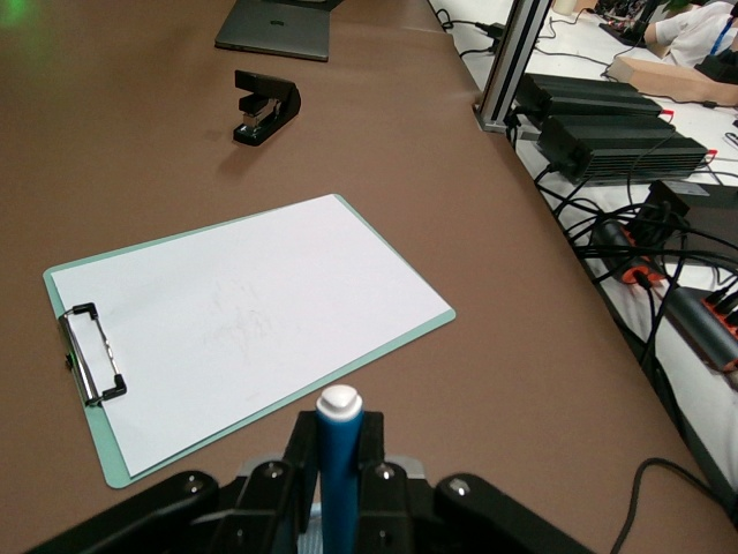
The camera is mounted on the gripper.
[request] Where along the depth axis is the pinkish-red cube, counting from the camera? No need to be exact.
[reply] Pinkish-red cube not visible
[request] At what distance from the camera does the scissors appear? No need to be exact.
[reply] Not in view
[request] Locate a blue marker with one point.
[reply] (339, 473)
